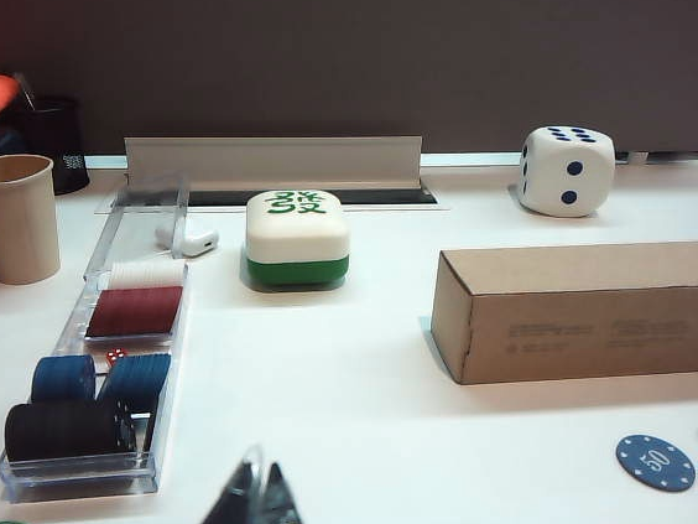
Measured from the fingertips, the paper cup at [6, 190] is 413 millimetres away.
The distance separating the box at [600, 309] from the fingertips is 317 millimetres.
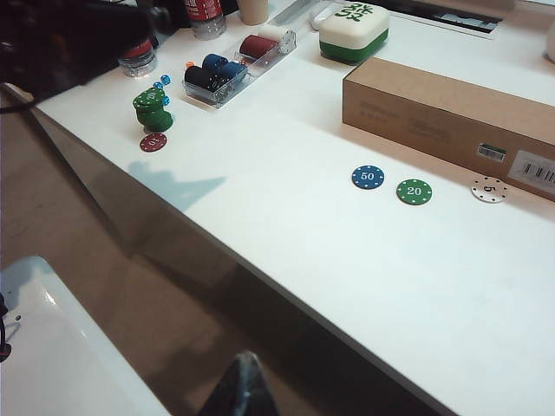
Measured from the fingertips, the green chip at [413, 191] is 395 millimetres away.
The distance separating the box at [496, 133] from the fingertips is 412 millimetres.
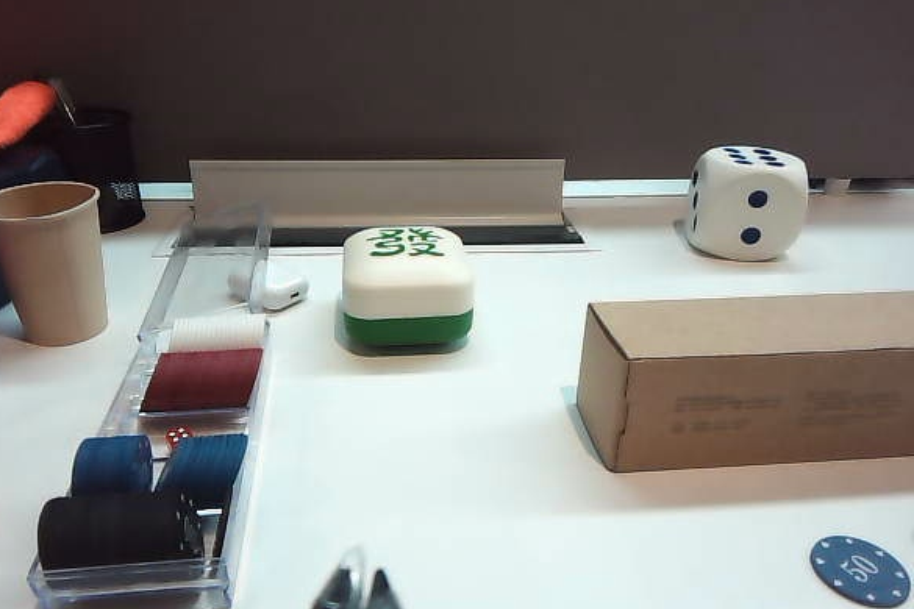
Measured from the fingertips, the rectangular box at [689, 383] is 286 millimetres away.
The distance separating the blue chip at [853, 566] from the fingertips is 299 millimetres.
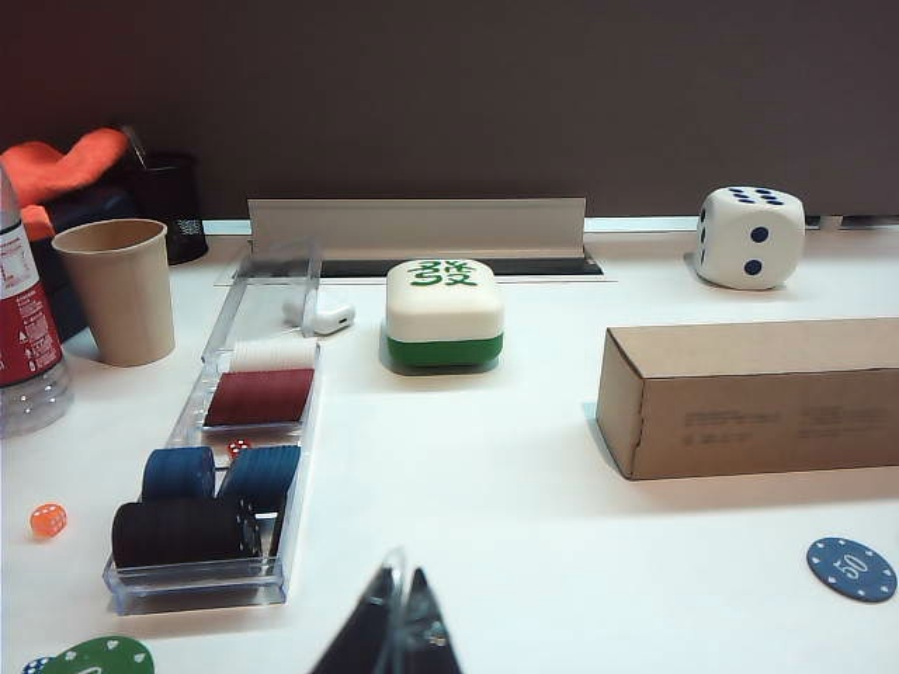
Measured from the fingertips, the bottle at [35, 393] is 392 millimetres away.
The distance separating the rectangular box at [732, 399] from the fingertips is 297 millimetres.
